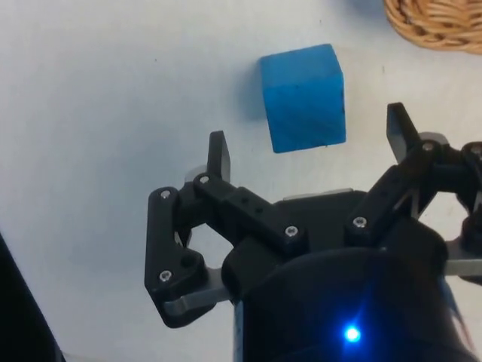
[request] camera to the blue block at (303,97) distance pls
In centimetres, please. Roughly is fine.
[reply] 28 centimetres, roughly.
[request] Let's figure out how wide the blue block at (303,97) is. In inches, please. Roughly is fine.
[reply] 2 inches
